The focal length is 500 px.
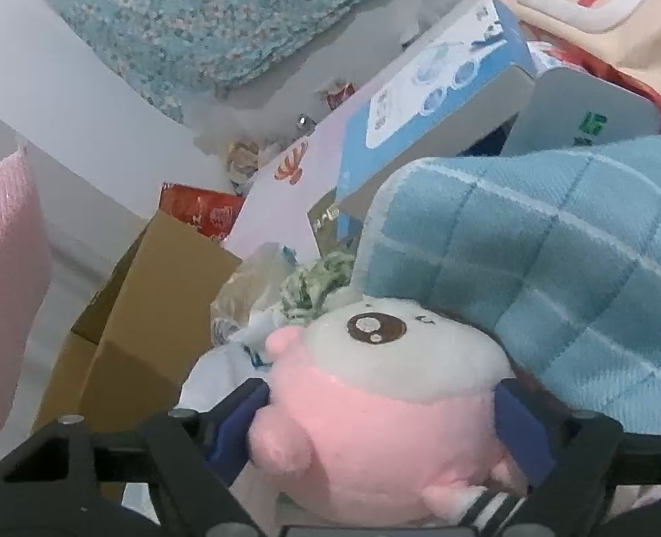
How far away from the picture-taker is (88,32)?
168.3cm

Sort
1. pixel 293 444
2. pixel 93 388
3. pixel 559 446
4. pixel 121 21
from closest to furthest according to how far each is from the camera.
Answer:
pixel 559 446 < pixel 293 444 < pixel 93 388 < pixel 121 21

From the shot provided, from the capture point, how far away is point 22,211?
0.189 meters

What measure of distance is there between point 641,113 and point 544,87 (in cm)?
3.8

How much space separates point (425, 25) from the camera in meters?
1.566

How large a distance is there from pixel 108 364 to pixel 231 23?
5.385ft

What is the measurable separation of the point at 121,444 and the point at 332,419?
1.88 inches

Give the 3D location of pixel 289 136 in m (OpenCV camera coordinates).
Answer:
(-0.166, -0.520, 1.952)

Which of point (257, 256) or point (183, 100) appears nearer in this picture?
point (257, 256)

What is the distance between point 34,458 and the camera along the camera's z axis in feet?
0.247

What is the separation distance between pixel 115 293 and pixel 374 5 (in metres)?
1.534

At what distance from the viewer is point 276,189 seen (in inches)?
21.35

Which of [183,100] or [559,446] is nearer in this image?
[559,446]

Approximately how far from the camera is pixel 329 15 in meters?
1.628

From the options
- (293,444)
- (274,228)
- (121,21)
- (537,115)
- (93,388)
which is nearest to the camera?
(293,444)

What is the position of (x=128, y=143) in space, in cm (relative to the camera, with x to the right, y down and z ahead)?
(-74.6, -45.5, 171.2)

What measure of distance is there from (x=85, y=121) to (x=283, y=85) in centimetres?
75.7

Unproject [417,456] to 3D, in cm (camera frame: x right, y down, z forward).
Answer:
(1.9, 4.2, 10.7)

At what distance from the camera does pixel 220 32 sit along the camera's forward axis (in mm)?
1678

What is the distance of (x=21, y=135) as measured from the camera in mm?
1418

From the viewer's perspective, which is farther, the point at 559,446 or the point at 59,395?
the point at 59,395

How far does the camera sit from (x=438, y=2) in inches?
61.98

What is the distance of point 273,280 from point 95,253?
157.9 centimetres
